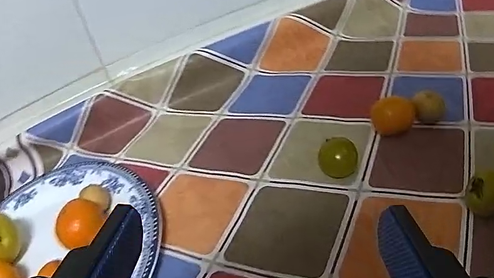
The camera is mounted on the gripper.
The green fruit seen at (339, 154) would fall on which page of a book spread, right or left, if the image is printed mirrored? left
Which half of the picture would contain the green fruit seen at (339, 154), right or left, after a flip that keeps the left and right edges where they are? right
